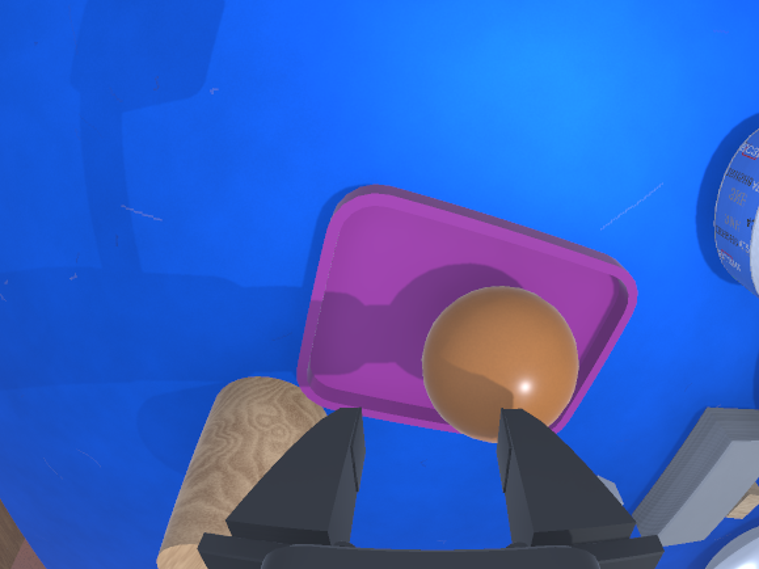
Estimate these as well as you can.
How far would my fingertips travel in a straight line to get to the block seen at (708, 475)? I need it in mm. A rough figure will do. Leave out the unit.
189
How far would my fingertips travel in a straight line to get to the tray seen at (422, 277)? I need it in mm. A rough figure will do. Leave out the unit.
64
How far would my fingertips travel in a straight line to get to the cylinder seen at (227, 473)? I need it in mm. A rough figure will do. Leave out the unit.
78
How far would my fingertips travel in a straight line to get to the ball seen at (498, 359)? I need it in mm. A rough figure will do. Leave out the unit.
30
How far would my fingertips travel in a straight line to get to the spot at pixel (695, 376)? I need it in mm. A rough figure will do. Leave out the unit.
167
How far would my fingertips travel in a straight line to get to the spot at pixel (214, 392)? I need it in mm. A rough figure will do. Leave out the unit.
122
